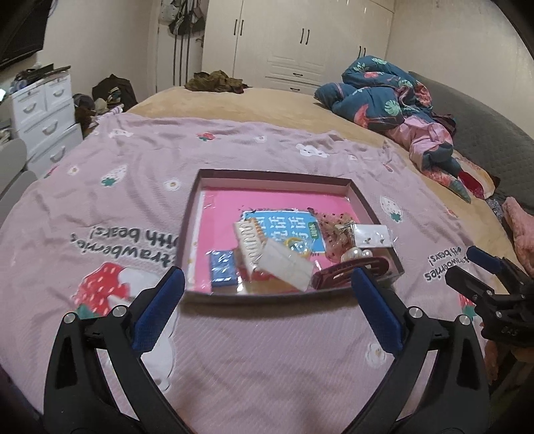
[request] Is the small blue box more than 1 cm in width?
[reply] Yes
